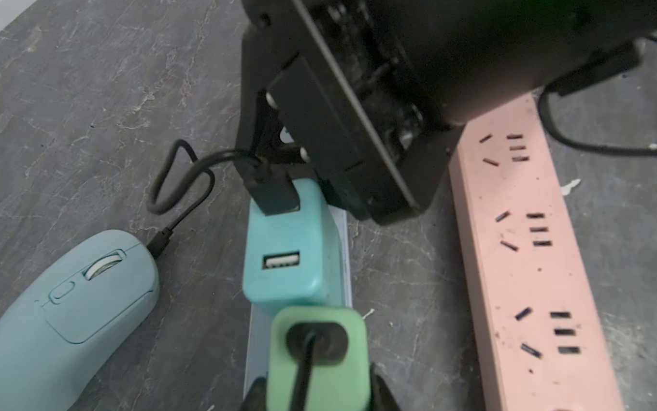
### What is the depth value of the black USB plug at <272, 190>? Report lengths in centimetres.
9.4

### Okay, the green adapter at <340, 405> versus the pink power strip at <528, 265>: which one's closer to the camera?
green adapter

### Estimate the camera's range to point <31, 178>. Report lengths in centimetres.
24.6

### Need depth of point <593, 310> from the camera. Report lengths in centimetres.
14.0

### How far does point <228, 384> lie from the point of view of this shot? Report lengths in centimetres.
17.2

